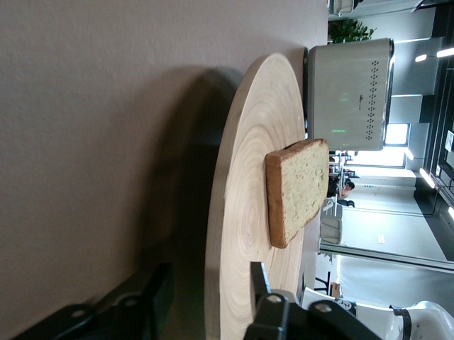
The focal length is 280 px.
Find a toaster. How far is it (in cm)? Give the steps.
Pixel: (350, 93)
Opposite edges: (346, 149), (349, 42)
Size in pixels = √((349 - 346)² + (149 - 42)²) = 107 px
Actual size ≈ 23.5 cm
Distance = focal length × actual size / size in pixels = 280 × 23.5 / 107 = 61.5 cm
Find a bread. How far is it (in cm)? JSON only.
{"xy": [297, 188], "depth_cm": 31.1}
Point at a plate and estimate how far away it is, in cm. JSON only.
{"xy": [241, 212], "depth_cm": 23.3}
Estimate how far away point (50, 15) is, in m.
0.094
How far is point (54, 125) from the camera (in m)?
0.098
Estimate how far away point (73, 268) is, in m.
0.108
